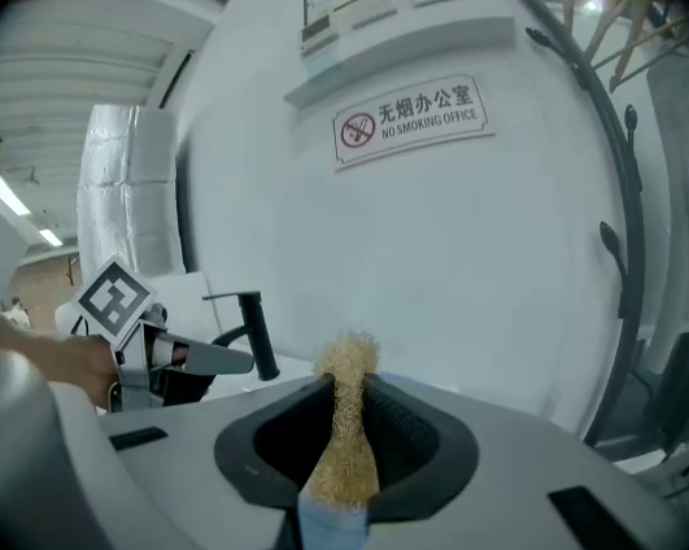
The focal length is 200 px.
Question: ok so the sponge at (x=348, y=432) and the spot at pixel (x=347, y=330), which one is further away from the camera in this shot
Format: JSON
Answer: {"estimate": "spot at pixel (x=347, y=330)"}

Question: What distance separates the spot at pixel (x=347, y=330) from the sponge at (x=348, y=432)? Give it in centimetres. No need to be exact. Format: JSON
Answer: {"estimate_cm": 27}

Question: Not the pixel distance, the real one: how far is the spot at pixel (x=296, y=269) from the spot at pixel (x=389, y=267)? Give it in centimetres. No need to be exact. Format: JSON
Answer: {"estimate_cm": 20}

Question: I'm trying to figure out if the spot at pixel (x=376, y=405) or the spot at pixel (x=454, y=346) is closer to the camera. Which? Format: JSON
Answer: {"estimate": "spot at pixel (x=376, y=405)"}

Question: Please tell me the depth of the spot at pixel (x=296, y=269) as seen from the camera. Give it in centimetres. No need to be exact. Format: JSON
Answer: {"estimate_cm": 41}

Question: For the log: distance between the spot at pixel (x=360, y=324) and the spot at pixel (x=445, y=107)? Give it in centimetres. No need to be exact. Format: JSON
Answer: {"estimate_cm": 39}

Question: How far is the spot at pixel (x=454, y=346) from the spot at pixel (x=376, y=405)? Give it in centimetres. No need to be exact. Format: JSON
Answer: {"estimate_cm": 25}

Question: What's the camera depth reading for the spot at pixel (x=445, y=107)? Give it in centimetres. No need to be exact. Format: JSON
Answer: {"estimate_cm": 22}

